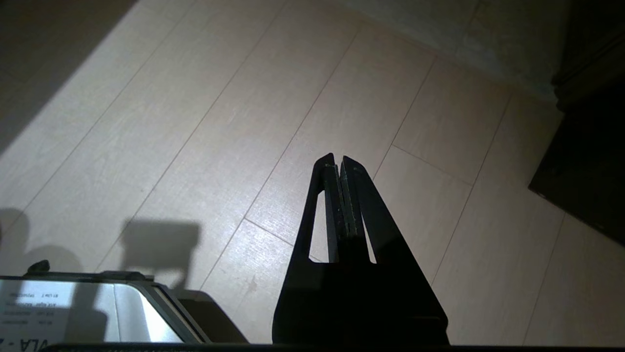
Work out how far the point at (374, 16) is from the camera's viewpoint. Roughly is fine. Use a full sentence.
Answer:
From the lens, the point at (374, 16) is about 794 millimetres away.
400 millimetres — is the point at (510, 242) closer than that to the camera? Answer yes or no.
Answer:
No
Please verify whether the lens is less than 300 millimetres from the point at (387, 63). Answer yes or no.
Answer:
No
Quick one: the point at (207, 292) nearer the lens than the point at (483, 33)? Answer yes or no.
Answer:
Yes
